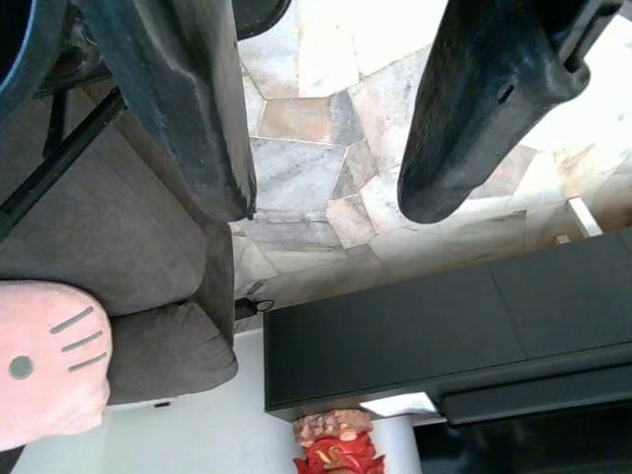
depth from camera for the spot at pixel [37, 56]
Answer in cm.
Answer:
Roughly 16.3 cm from the viewpoint.
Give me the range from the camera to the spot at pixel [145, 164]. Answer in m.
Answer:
The camera is 0.725 m from the spot at pixel [145, 164].
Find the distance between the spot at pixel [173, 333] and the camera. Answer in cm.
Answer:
Roughly 78.1 cm from the viewpoint.
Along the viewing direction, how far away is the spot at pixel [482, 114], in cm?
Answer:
6.2 cm.
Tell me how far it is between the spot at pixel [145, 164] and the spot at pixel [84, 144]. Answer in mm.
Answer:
Around 290 mm.
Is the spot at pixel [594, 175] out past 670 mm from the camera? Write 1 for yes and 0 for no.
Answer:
1
